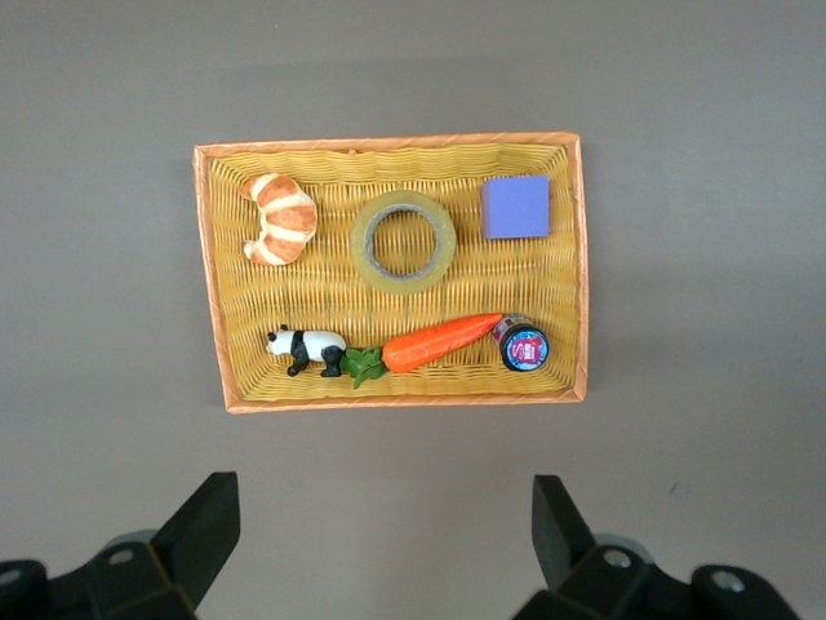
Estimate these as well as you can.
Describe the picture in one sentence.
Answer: A wicker basket on a grey surface holds a toy croissant, a roll of tape, a blue-purple block, a panda figurine, a toy carrot and a small dark jar, with two black gripper fingers at the bottom edge.
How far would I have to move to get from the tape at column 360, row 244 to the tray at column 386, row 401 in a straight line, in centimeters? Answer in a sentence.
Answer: distance from the tape at column 360, row 244 to the tray at column 386, row 401 is roughly 17.1 cm
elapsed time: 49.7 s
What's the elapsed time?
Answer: 49.7 s
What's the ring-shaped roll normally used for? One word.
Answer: Sticking
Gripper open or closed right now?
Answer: Open, fingers apart
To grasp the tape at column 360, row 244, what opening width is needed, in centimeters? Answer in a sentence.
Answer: The tape at column 360, row 244 measures 11.3 cm across.
